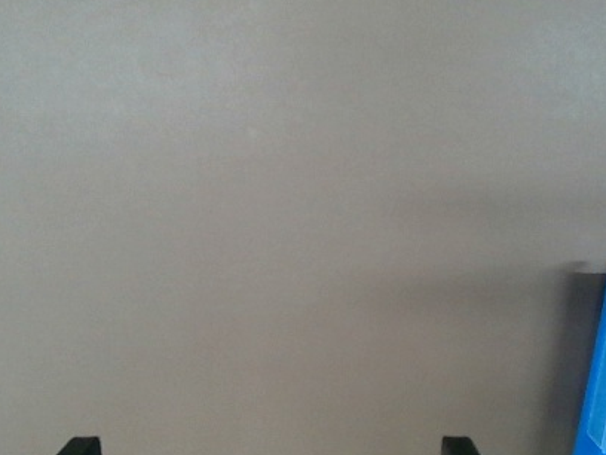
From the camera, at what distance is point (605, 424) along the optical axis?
23.26 inches

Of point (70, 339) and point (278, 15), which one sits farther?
point (70, 339)

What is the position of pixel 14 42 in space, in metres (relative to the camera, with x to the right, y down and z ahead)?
(-0.306, -0.195, 0.618)

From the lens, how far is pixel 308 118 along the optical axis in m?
0.616

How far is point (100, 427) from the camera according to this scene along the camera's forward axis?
685 mm

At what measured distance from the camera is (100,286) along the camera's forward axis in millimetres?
657

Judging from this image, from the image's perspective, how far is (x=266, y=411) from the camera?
2.201 ft

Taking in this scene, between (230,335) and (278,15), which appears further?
(230,335)

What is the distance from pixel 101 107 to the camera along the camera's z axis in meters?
0.625

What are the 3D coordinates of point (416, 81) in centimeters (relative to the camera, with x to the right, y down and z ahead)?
(11.8, -15.1, 60.4)

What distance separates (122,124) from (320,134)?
21.3 cm

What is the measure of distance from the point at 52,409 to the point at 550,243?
61.0cm

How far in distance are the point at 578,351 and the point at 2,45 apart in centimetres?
71.5

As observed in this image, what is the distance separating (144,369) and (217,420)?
0.105 meters

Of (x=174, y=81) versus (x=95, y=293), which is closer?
(x=174, y=81)

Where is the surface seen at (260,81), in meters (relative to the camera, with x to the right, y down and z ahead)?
(-0.044, -0.153, 0.612)

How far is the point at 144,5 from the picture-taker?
60.6 centimetres

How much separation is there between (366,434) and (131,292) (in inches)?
12.64

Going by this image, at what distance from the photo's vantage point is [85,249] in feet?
2.134

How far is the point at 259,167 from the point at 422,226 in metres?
0.189

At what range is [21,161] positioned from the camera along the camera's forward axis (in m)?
0.638
